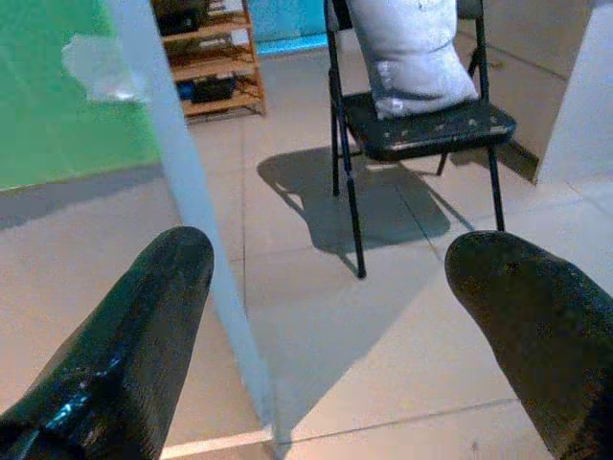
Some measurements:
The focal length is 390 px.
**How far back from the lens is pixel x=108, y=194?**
Pixel x=108, y=194 has a depth from the camera of 33.9 centimeters.

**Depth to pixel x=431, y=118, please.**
Seen from the camera, pixel x=431, y=118 lies at a depth of 90.8 centimeters.

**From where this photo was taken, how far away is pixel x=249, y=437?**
The camera sees pixel x=249, y=437 at a depth of 66.5 centimeters.

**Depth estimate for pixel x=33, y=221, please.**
The z-distance from the camera to pixel x=33, y=221 is 34.7 centimeters.

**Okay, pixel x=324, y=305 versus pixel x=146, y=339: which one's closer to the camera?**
Of pixel x=324, y=305 and pixel x=146, y=339, the lower depth value goes to pixel x=146, y=339.

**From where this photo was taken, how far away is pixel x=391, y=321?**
Along the camera's viewing axis, pixel x=391, y=321 is 90.7 centimeters out.

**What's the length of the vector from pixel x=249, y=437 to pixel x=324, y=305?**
In the real scene, pixel x=249, y=437 and pixel x=324, y=305 are separated by 36.9 centimeters, point to point.

